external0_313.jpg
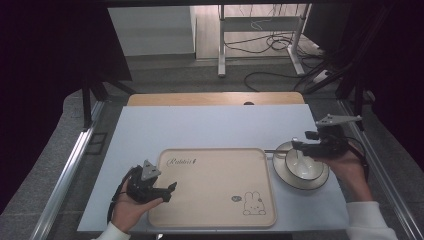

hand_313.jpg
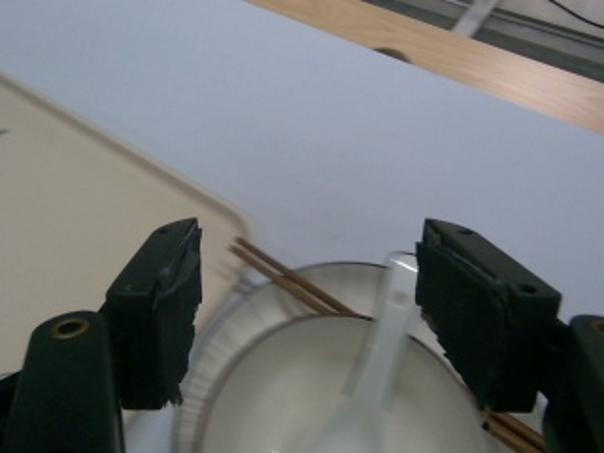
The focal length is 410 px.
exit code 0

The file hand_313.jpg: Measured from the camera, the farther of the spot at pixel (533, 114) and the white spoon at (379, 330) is the spot at pixel (533, 114).
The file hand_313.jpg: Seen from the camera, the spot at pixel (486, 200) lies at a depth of 31.5 cm.
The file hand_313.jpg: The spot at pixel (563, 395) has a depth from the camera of 6.8 cm.
